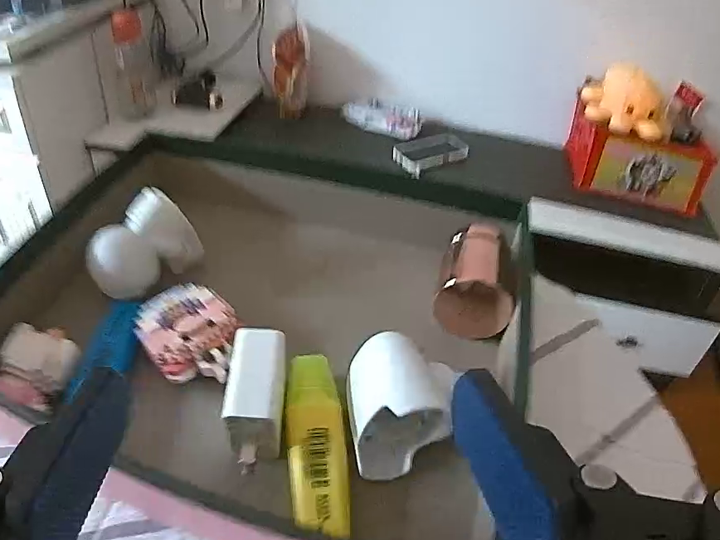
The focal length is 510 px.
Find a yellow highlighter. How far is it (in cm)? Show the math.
Location: (313, 410)
Edges: (287, 450), (346, 445)
Size in pixels = √((346 - 287)² + (450 - 445)²) = 59 px
Actual size ≈ 2.6 cm
Depth = focal length × actual size / size in pixels = 510 × 2.6 / 59 = 22.5 cm
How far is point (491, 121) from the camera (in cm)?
115.5
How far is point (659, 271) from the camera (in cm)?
88.1
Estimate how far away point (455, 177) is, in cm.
99.8
